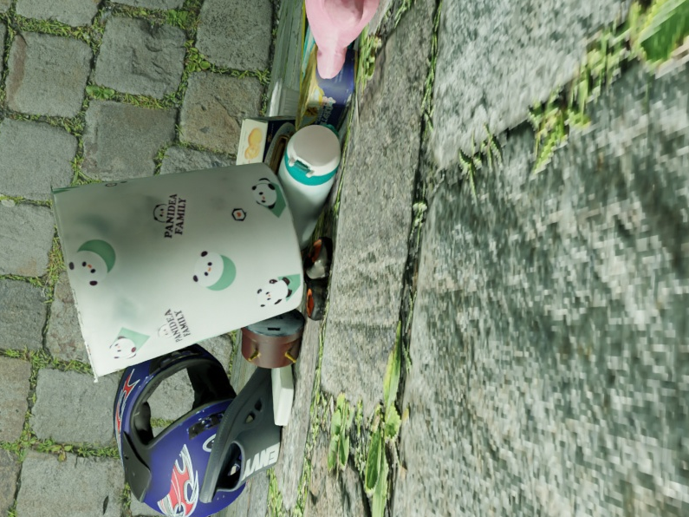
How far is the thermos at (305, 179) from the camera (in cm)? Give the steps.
Opposite edges: (336, 134), (299, 245)
Actual span parallel to the image plane ≈ 14.1 cm
Span in the image = √((336 - 299)² + (245 - 134)²) = 117 px
Focal length ≈ 800 px
Distance from the camera = focal length × actual span / span in the image = 800 × 14.1 / 117 = 96.4 cm
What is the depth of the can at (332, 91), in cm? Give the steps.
Opposite edges: (348, 47), (335, 130)
Actual span parallel to the image plane ≈ 9.7 cm
Span in the image = √((348 - 335)² + (130 - 47)²) = 84 px
Distance from the camera = focal length × actual span / span in the image = 800 × 9.7 / 84 = 92.4 cm
